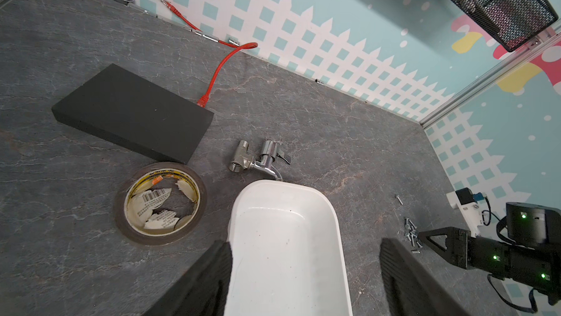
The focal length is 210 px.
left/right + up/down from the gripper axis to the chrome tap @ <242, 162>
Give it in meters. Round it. left 0.10 m, then down 0.11 m
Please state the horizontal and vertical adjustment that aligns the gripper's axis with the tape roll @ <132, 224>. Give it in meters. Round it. left 0.19 m, then down 0.10 m
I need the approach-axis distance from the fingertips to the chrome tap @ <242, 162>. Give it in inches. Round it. 9 in
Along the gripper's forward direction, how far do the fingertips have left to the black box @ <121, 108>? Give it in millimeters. 211 mm
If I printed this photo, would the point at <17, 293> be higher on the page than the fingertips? no
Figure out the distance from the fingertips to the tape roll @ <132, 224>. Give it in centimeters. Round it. 24 cm
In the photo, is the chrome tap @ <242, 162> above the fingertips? yes
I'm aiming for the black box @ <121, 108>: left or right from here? left
